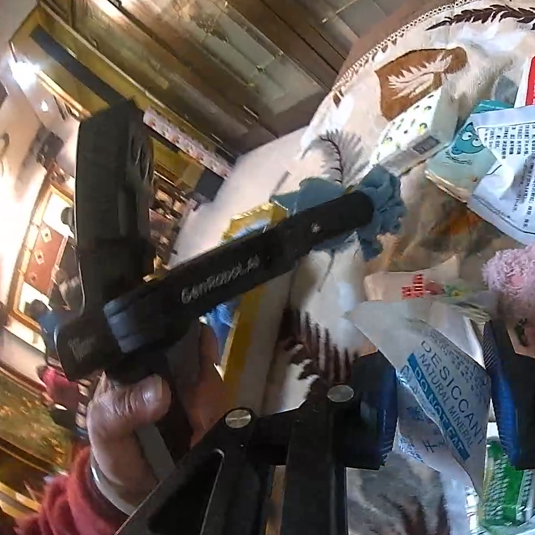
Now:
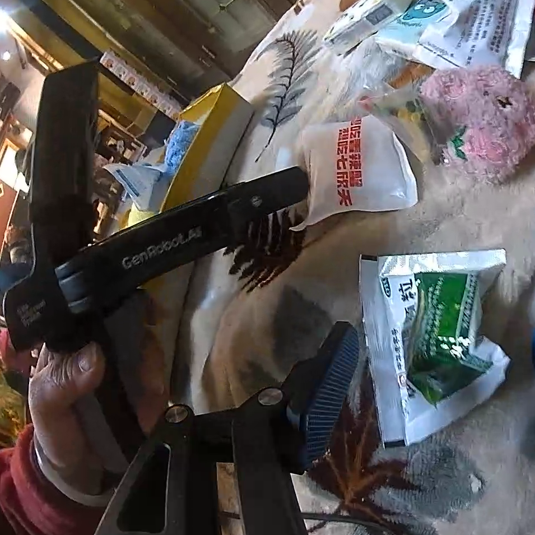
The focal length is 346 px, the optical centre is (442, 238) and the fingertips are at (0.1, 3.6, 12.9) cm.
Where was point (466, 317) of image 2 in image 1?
[525, 492]
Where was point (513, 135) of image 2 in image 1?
out of view
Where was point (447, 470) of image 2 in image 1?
out of view
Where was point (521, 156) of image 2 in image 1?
out of view
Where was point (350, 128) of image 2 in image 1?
[413, 287]
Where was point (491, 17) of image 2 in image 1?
out of view
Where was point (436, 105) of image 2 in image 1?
[498, 296]
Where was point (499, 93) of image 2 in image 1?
out of view
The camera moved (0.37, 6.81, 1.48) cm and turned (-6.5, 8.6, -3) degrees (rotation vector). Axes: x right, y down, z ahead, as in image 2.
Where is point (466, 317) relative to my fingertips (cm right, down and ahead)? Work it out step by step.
Same point in image 1: (525, 492)
Lens distortion: too large to triangulate
Estimated depth ~ 11.1 cm
Right of the camera = (x - centre x) * depth / focal length = (466 - 442) * 11.1 / 346 = 0.8 cm
Down from the camera = (y - centre y) * depth / focal length = (317 - 238) * 11.1 / 346 = 2.5 cm
From the fingertips = (right, down, depth) - fingertips = (0.8, 2.5, 11.1) - (0.1, 3.6, 12.9) = (0.7, -1.1, -1.8) cm
Between the fingers? maybe
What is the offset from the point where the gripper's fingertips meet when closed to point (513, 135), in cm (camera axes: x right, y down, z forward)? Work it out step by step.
Same point in image 1: out of view, so can't triangulate
Estimated depth ~ 14.0 cm
Right of the camera ~ 3.0 cm
Down from the camera ~ -4.4 cm
From the fingertips = (right, down, depth) - fingertips = (3.0, -4.4, 14.0) - (0.1, 3.6, 12.9) = (2.9, -8.0, 1.1) cm
Between the fingers? no
